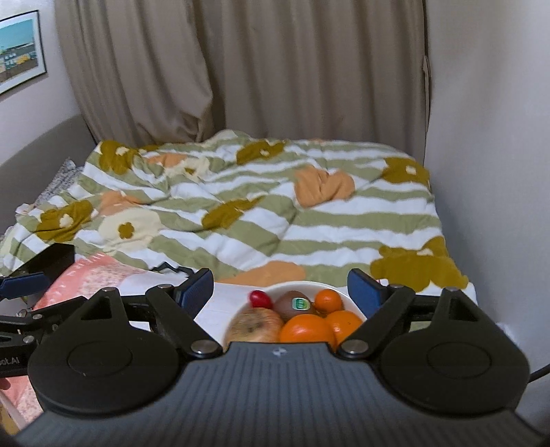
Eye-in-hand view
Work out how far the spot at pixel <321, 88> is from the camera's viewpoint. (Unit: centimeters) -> 116.9 centimeters
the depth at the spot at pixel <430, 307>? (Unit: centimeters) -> 7.8 centimeters
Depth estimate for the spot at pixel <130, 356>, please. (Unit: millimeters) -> 47 millimeters
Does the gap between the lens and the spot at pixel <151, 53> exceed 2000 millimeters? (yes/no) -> no
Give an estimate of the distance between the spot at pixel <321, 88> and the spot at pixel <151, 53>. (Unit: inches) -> 37.1 inches
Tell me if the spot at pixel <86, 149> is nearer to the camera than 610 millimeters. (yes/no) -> no
